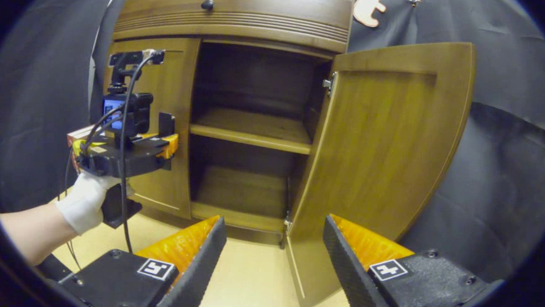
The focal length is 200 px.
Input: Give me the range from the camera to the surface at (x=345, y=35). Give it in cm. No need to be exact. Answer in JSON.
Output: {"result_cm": 31}
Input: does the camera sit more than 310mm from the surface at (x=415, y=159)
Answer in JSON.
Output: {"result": false}
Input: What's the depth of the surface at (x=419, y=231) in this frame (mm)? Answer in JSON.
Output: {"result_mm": 681}
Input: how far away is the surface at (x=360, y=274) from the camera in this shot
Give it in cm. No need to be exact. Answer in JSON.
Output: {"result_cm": 7}
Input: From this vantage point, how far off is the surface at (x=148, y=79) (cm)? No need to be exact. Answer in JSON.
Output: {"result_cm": 35}
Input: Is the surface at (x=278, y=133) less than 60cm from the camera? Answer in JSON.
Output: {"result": true}
